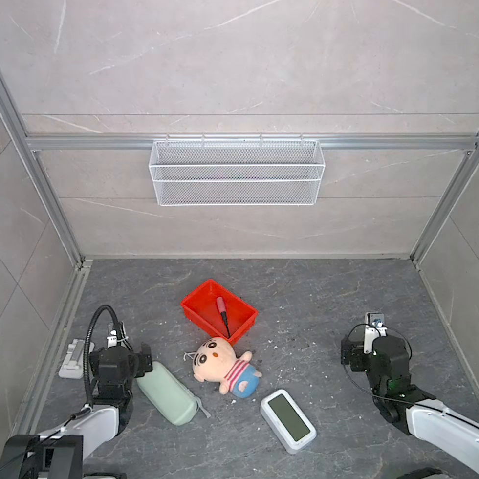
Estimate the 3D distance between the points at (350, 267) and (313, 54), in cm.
65.6
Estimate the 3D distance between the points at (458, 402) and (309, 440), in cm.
41.7
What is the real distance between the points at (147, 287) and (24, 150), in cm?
50.2
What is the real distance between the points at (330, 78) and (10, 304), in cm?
94.7
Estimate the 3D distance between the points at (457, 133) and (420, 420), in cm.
76.6
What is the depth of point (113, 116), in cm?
90.2
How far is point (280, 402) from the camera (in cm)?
86.7
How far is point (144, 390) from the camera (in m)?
0.90
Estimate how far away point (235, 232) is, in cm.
119.9
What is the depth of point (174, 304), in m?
1.11
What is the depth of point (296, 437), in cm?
80.5
